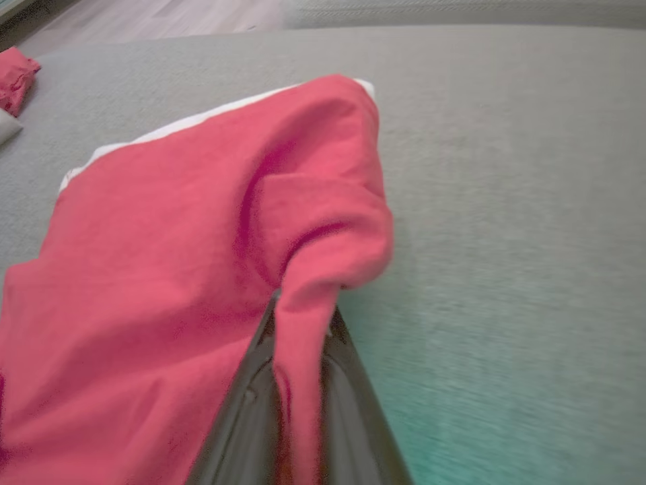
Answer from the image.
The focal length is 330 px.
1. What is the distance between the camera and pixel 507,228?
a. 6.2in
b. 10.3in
a
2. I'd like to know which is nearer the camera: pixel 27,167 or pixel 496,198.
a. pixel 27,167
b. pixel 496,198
b
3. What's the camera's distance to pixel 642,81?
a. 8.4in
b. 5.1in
a
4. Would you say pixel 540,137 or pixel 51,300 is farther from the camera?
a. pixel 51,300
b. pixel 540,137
b
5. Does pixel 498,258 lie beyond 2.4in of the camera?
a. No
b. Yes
b
